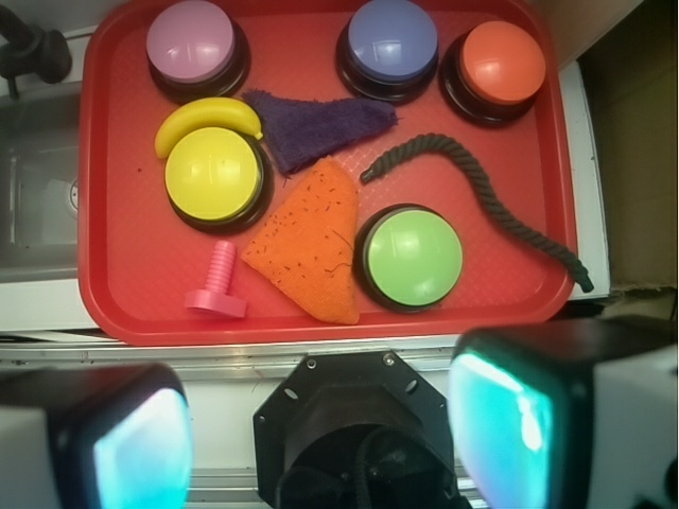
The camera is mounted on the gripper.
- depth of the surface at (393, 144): 30 cm
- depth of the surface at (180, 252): 29 cm
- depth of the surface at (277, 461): 26 cm
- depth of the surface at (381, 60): 27 cm
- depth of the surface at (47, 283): 29 cm
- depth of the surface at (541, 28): 28 cm
